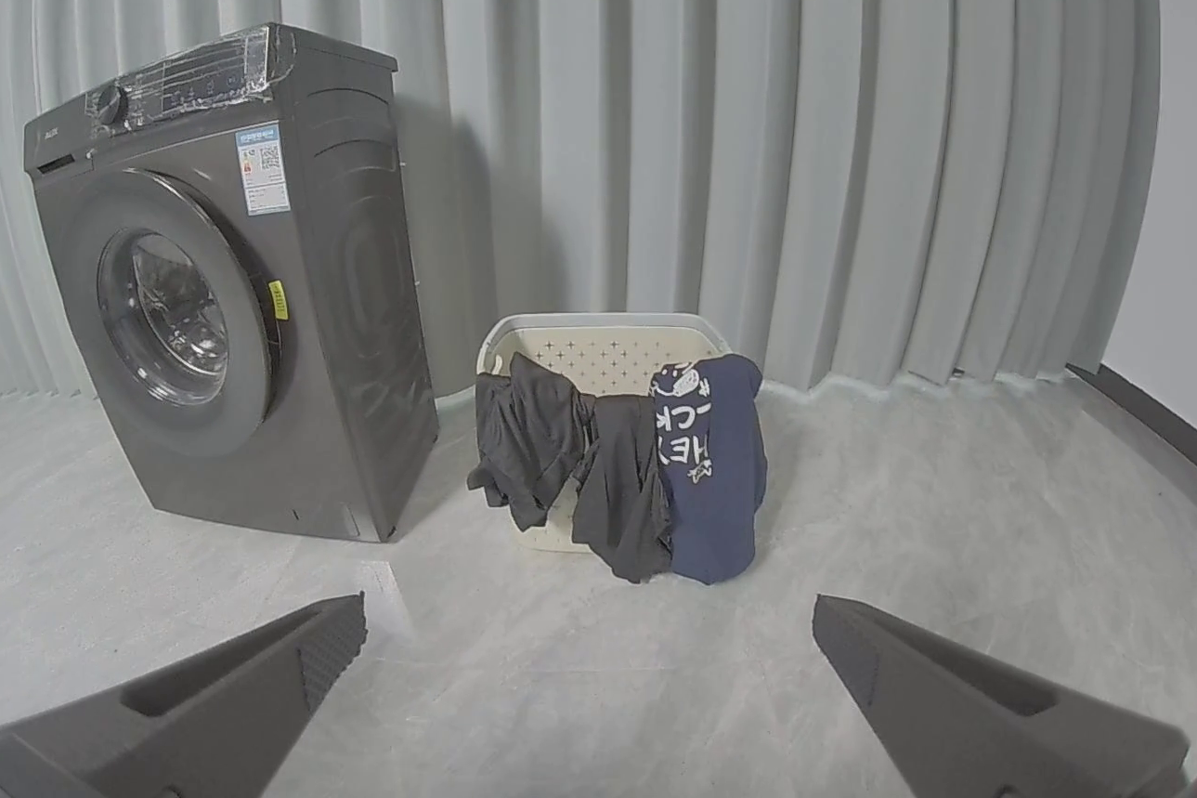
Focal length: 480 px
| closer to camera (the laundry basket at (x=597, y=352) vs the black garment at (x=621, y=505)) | The black garment |
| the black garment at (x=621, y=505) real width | 0.12m |
